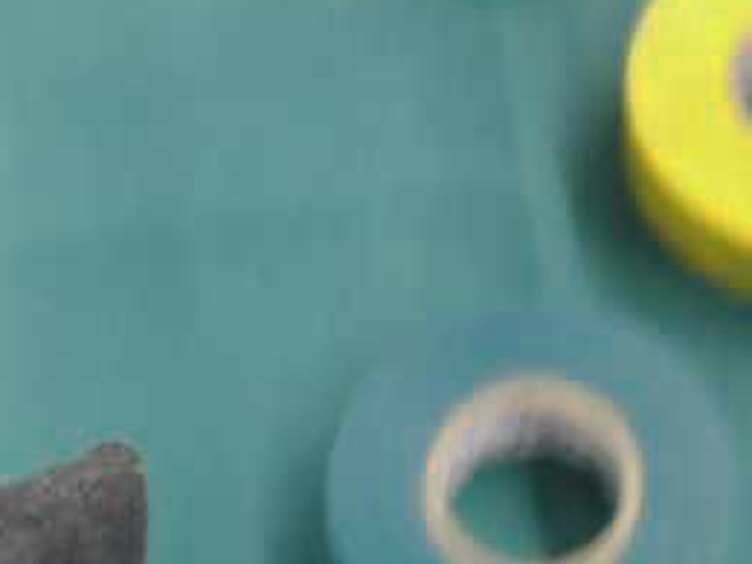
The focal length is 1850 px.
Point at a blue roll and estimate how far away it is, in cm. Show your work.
Pixel: (541, 382)
Endpoints: (326, 504), (733, 504)
Apparent span = 733 - 326 = 407 px
True span ≈ 6.9 cm
Distance = focal length · true span / apparent span = 1850 · 6.9 / 407 = 31.4 cm
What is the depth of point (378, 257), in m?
0.36
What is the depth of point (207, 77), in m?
0.37
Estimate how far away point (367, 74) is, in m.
0.37
